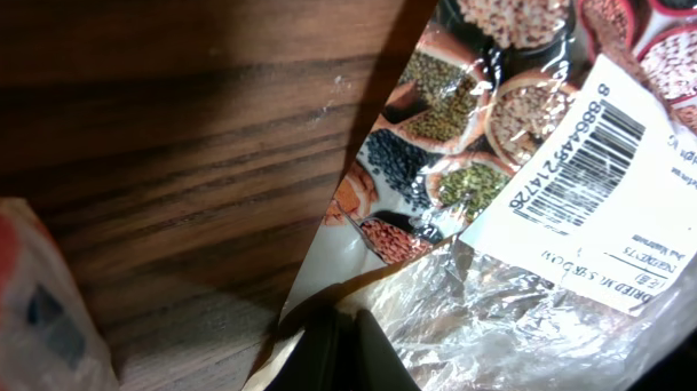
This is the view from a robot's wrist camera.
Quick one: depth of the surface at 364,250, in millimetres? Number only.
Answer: 85
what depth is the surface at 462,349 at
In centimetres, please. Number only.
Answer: 11.2
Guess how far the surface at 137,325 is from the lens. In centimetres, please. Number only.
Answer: 6.6
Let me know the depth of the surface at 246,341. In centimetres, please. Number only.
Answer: 8.4
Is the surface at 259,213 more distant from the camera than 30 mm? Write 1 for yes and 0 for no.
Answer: 1
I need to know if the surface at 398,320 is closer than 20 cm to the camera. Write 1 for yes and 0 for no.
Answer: 1
